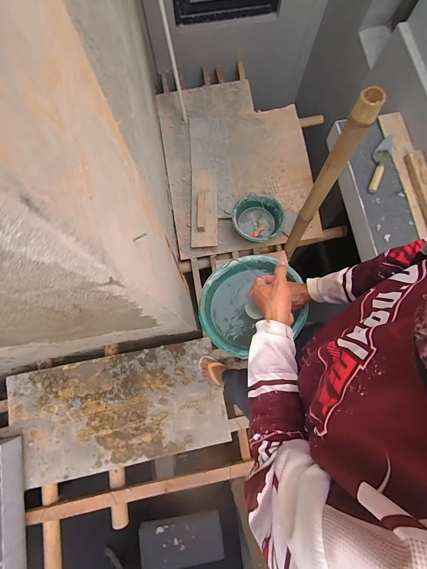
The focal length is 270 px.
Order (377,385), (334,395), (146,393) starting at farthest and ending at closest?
(146,393)
(334,395)
(377,385)

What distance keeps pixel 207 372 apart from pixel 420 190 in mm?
1213

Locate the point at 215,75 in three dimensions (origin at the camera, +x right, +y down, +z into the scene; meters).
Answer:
(0.016, -1.416, 1.857)

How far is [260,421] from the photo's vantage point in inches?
15.82

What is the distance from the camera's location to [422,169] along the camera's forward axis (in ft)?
3.688

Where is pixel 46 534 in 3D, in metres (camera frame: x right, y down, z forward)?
(-0.725, 1.090, 1.195)

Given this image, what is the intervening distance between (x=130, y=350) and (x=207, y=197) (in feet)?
3.033

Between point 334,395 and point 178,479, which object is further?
point 178,479

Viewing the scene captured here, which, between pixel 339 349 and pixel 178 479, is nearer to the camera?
pixel 339 349

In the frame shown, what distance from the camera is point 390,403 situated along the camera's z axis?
0.688 ft

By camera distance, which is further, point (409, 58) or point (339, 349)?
point (409, 58)

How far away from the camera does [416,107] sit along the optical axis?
120.6 cm

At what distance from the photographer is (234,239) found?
5.132 ft

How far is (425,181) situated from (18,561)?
7.139ft

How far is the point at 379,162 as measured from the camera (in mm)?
1195

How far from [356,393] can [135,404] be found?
125.8 centimetres

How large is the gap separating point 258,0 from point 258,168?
942mm

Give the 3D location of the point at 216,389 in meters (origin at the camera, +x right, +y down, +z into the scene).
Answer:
(0.013, 0.504, 1.315)

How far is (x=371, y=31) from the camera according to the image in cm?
135.9

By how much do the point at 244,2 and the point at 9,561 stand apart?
2.862 meters

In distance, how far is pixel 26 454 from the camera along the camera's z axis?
1228 millimetres

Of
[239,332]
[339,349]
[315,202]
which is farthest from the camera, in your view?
[315,202]

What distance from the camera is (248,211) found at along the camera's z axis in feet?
4.852
